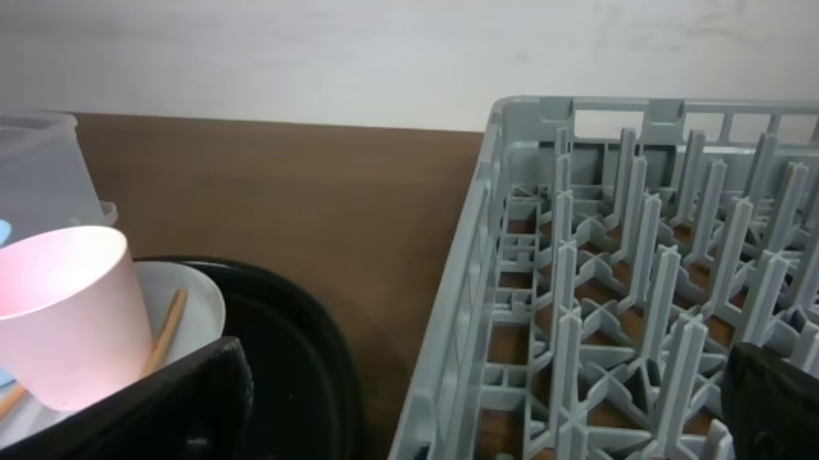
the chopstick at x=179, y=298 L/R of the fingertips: left
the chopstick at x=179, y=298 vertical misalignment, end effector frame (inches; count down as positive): 5.7
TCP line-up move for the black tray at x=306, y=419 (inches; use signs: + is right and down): (-4.0, 6.5)
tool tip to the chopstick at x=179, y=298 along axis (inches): 8.1
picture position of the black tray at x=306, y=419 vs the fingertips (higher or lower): lower
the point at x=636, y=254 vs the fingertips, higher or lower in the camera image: higher
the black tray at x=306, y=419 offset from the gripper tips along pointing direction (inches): 4.9
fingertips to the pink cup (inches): 10.7
